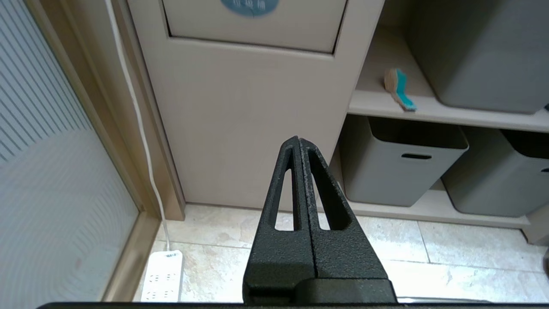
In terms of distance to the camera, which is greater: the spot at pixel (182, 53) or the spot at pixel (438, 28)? spot at pixel (438, 28)
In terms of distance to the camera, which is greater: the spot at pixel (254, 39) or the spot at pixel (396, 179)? spot at pixel (396, 179)
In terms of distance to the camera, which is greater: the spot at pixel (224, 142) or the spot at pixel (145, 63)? spot at pixel (224, 142)
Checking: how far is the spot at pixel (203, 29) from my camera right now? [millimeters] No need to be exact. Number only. 497
